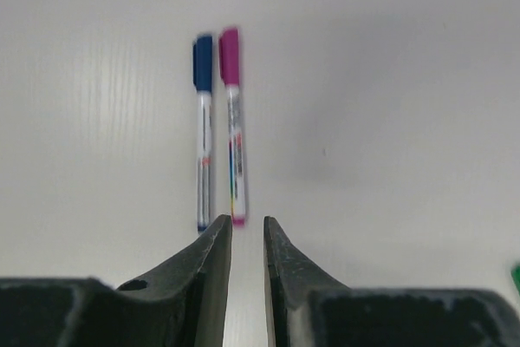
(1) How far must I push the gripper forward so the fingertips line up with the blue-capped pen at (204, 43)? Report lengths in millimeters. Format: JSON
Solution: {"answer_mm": 151}
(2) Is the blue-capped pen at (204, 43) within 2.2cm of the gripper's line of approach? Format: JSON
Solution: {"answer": false}
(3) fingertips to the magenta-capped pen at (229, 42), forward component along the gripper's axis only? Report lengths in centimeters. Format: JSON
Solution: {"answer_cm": 15.6}
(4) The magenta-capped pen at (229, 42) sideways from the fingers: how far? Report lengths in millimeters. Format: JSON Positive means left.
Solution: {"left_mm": 27}
